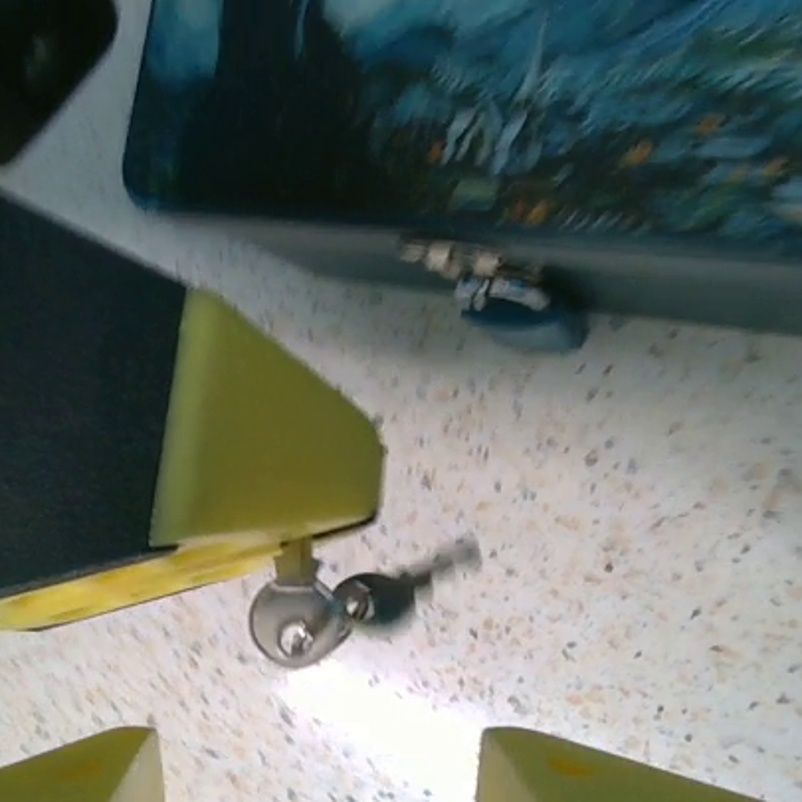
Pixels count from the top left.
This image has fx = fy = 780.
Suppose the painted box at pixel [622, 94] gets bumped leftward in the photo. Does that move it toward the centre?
yes
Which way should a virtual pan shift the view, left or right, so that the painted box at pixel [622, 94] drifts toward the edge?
left
